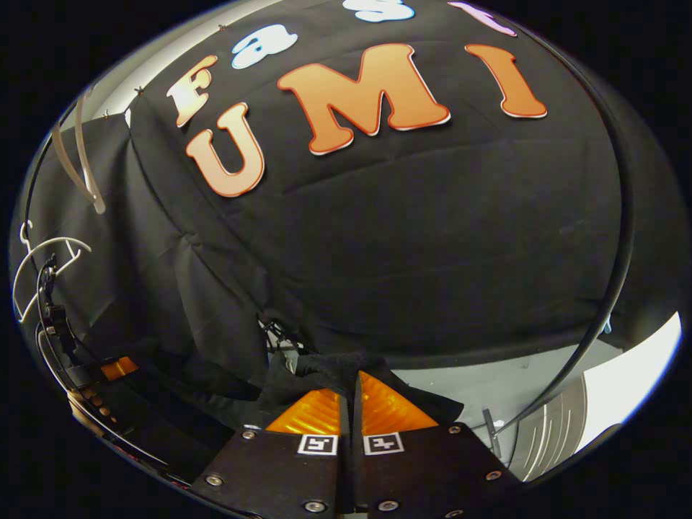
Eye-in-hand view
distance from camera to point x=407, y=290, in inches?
Roughly 31.8 in.
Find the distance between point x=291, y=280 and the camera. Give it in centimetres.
Close to 95.4 cm.
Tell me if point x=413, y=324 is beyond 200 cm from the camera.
No.
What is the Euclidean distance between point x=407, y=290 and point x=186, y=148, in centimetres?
Estimated: 106.6 cm.
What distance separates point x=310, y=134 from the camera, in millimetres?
Looks like 550 mm.
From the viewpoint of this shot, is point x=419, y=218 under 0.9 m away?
Yes.
